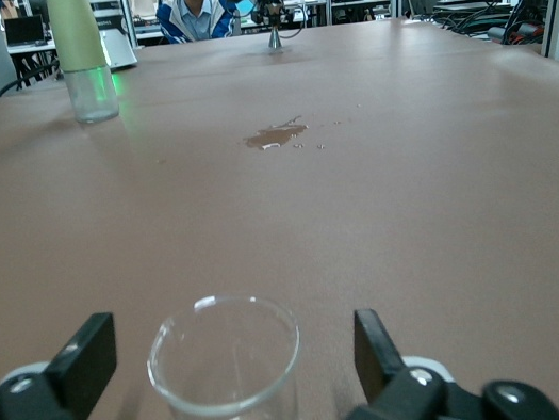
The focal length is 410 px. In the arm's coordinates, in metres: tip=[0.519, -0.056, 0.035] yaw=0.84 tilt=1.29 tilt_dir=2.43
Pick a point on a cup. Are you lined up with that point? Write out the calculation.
Cup: at (222, 361)
Where the gripper would land if it went straight down: (248, 396)
Error right in the picture ≈ -0.013 m
Error up in the picture ≈ 0.021 m
Picture right, in the arm's axes = (cos(yaw), sin(yaw)) = (cos(0.84), sin(0.84)) = (0.667, 0.745)
Picture up, in the arm's axes = (-sin(yaw), cos(yaw)) = (-0.745, 0.667)
Move = error right × picture right + error up × picture up = -0.013 × (0.667, 0.745) + 0.021 × (-0.745, 0.667) = (-0.024, 0.004) m
New position = tip + move = (0.519, -0.056) + (-0.024, 0.004) = (0.495, -0.052) m
Distance to move = √((-0.024)² + 0.004²) = 0.024 m
Lined up (within 0.02 m)? 0.024 ≥ 0.02, so no
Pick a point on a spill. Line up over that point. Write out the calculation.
Spill: at (274, 136)
Where the gripper would land if it went straight down: (248, 396)
Error right in the picture ≈ 0.026 m
Error up in the picture ≈ 0.350 m
Picture right, in the arm's axes = (cos(yaw), sin(yaw)) = (cos(0.84), sin(0.84)) = (0.667, 0.745)
Picture up, in the arm's axes = (-sin(yaw), cos(yaw)) = (-0.745, 0.667)
Move = error right × picture right + error up × picture up = 0.026 × (0.667, 0.745) + 0.350 × (-0.745, 0.667) = (-0.243, 0.253) m
New position = tip + move = (0.519, -0.056) + (-0.243, 0.253) = (0.276, 0.197) m
Distance to move = √((-0.243)² + 0.253²) = 0.351 m
Lined up before moving (within 0.02 m)? 0.351 ≥ 0.02, so no
